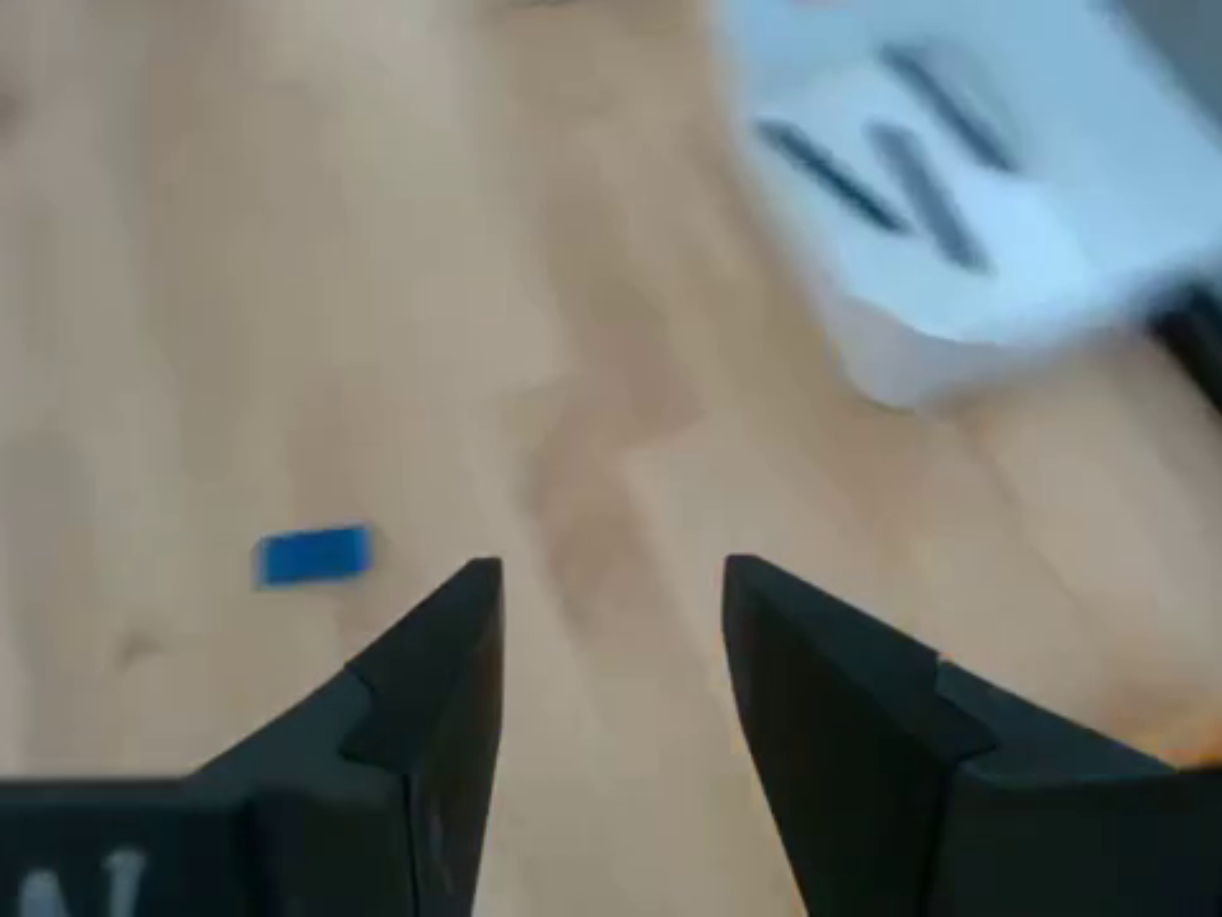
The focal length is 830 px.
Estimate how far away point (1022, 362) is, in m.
0.348
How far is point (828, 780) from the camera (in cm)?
8.2
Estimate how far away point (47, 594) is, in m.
0.374
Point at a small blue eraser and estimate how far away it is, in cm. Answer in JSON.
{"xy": [319, 556], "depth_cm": 36.1}
